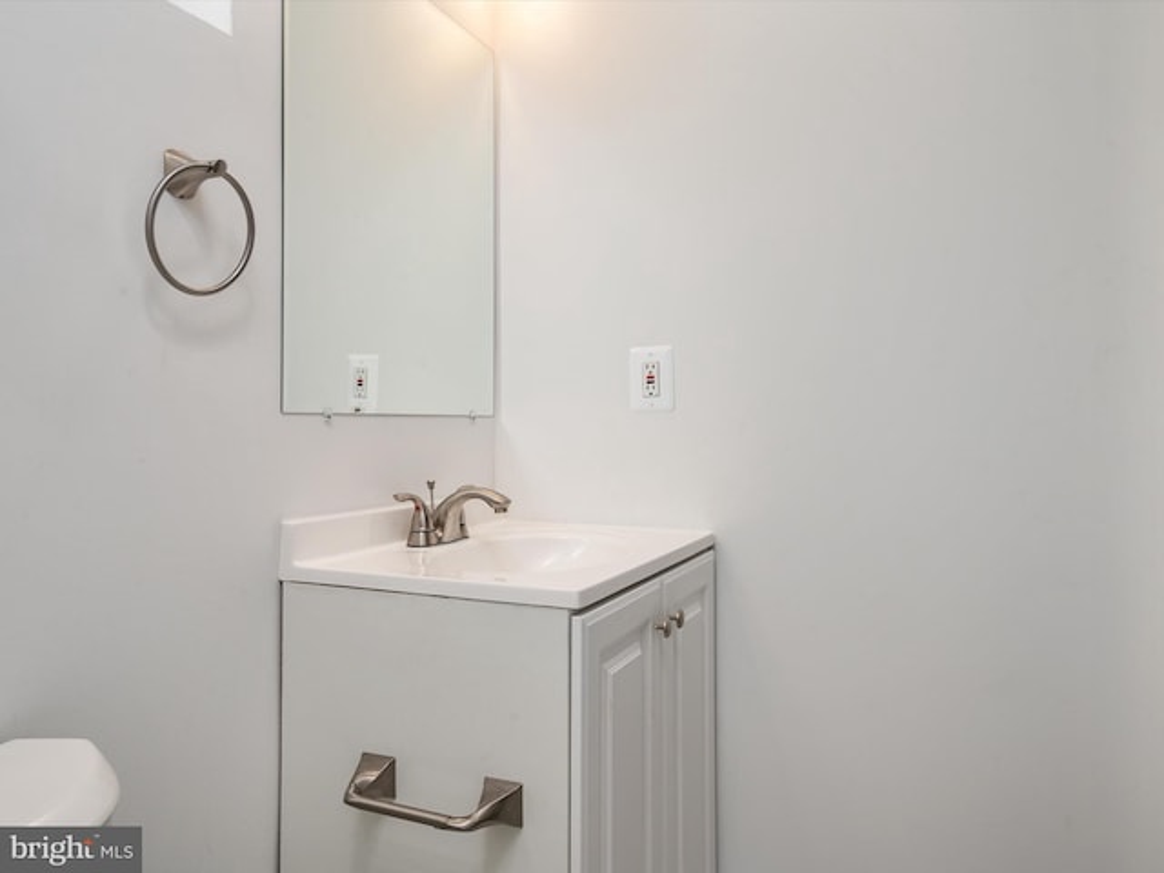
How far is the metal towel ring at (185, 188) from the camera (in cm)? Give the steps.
Edge pixels: (200, 160), (200, 297)
Actual span ~ 18.1 cm
Apparent span = 297 - 160 = 137 px
Focal length ~ 760 px
Distance from the camera = focal length * actual span / apparent span = 760 * 18.1 / 137 = 100.4 cm
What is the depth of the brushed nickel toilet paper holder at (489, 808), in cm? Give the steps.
Edge pixels: (350, 780), (522, 815)
Actual span ~ 22.9 cm
Apparent span = sqrt((522 - 350)**2 + (815 - 780)**2) = 176 px
Distance from the camera = focal length * actual span / apparent span = 760 * 22.9 / 176 = 98.9 cm
